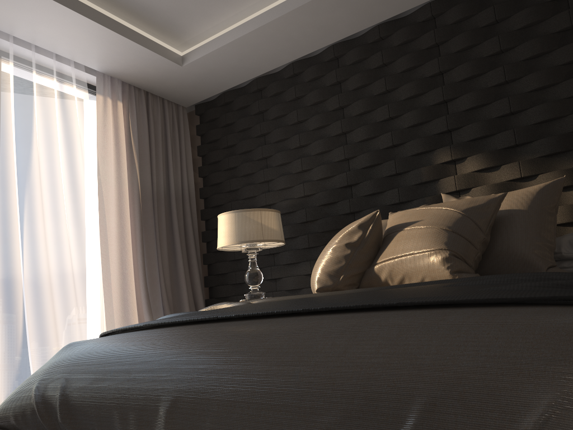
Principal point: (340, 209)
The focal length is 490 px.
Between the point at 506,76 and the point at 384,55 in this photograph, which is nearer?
the point at 506,76

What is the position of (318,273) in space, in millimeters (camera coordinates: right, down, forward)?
(-103, 288, 2235)

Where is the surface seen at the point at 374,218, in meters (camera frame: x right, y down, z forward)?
(0.15, 0.04, 2.22)

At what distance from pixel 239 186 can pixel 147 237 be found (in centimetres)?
84

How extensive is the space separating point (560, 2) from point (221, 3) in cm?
218

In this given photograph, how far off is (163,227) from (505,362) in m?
3.76

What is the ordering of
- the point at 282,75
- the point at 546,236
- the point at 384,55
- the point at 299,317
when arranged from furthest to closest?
the point at 282,75 > the point at 384,55 > the point at 546,236 > the point at 299,317

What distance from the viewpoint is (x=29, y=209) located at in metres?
3.19

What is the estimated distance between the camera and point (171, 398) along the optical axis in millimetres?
1146

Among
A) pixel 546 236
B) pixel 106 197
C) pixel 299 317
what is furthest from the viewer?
pixel 106 197

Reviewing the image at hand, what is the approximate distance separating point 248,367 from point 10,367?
264cm

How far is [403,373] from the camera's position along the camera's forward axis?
2.84 feet

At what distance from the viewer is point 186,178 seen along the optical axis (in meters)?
4.46

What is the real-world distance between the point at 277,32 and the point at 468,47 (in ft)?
4.37

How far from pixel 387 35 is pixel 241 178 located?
1.69m

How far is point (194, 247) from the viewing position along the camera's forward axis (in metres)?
4.34

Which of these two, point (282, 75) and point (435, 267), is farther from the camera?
point (282, 75)

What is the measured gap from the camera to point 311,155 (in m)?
3.78

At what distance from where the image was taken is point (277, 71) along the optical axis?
4.08 meters

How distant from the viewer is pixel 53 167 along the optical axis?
337cm

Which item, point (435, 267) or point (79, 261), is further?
point (79, 261)

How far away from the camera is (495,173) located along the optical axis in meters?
2.98

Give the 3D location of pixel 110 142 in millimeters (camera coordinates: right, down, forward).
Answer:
(-1771, -520, 3789)
